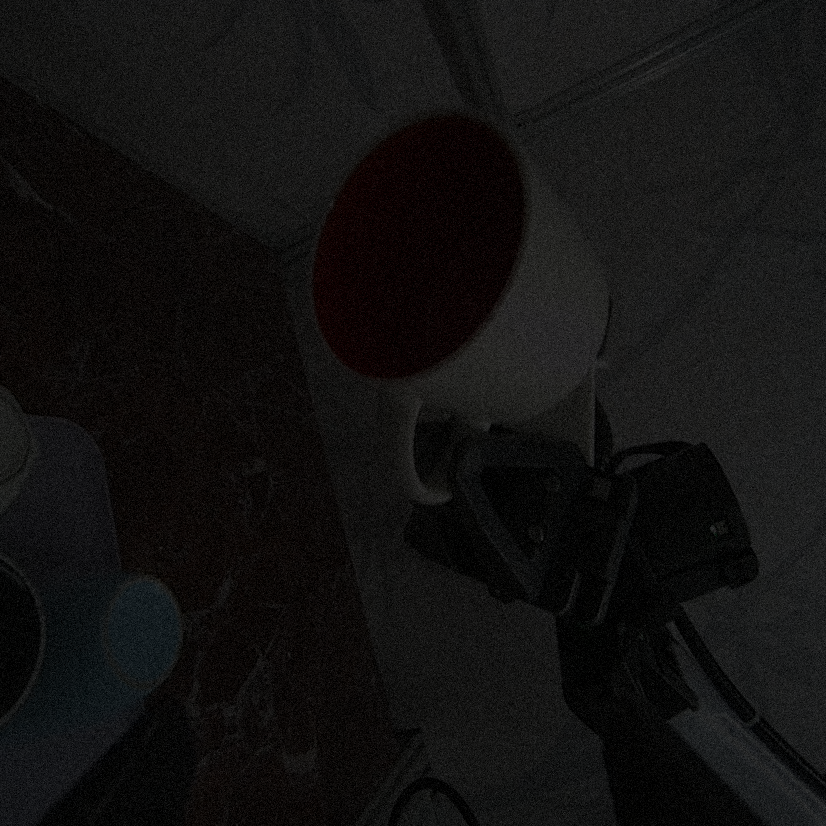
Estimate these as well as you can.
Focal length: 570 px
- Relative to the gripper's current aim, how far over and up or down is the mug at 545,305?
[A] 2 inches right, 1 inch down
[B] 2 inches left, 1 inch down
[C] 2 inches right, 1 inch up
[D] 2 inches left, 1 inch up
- [C]
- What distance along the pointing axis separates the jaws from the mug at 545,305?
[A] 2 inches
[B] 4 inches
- [B]
